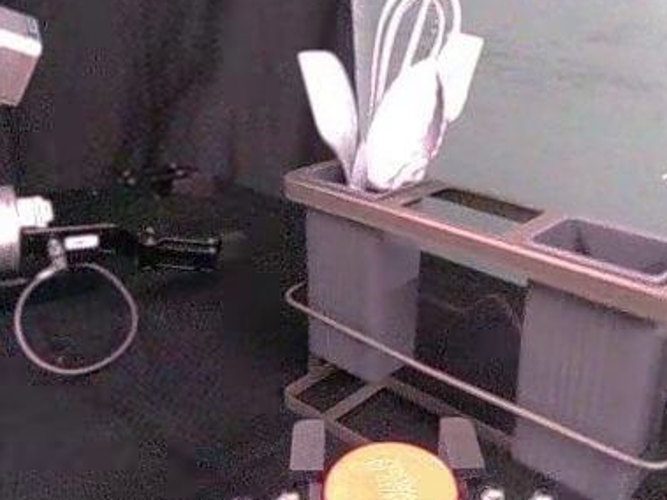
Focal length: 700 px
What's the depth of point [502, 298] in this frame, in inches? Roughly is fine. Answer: Approximately 25 in
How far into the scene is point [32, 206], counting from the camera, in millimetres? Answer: Approximately 470 mm
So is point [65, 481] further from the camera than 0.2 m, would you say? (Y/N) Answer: Y
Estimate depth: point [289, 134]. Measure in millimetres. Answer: Approximately 1081 mm
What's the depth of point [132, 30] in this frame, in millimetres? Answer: Approximately 910 mm
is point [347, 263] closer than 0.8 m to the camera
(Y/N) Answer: Y
